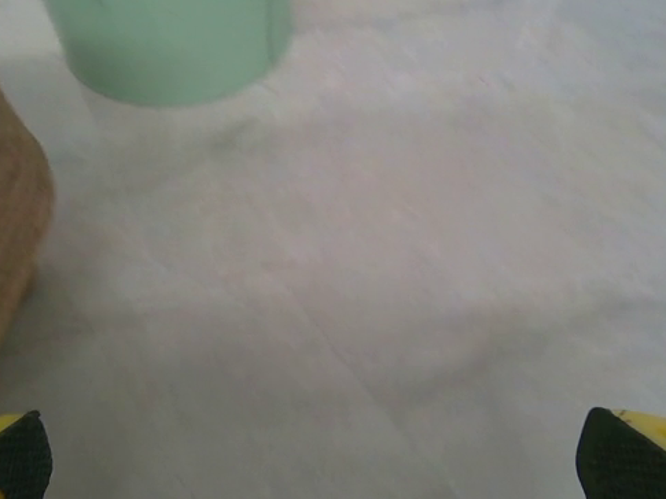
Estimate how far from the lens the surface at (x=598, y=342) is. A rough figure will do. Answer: In this image, the depth of the surface at (x=598, y=342) is roughly 174 millimetres.
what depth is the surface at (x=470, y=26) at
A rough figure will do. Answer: The distance between the camera and the surface at (x=470, y=26) comes out to 258 millimetres.
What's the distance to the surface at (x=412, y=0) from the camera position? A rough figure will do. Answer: Measured from the camera, the surface at (x=412, y=0) is 267 millimetres away.
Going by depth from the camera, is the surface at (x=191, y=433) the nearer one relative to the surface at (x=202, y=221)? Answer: Yes
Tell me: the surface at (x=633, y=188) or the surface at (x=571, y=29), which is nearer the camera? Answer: Of the surface at (x=633, y=188) and the surface at (x=571, y=29), the shallower in depth is the surface at (x=633, y=188).
